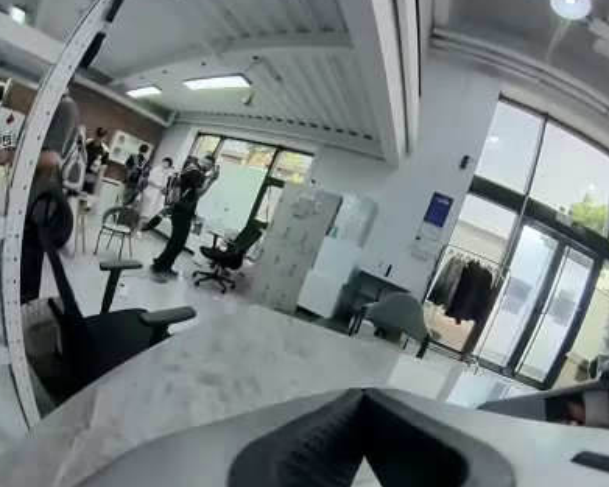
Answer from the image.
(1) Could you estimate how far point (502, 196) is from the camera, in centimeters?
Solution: 274.1 cm
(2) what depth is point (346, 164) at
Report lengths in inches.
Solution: 142.6 in
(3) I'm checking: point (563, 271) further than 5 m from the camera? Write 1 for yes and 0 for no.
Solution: 0
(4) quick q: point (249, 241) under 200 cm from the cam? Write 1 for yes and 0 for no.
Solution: 0
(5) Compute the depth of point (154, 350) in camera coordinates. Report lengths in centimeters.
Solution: 29.3 cm
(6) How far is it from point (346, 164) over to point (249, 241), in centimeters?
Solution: 190.0 cm
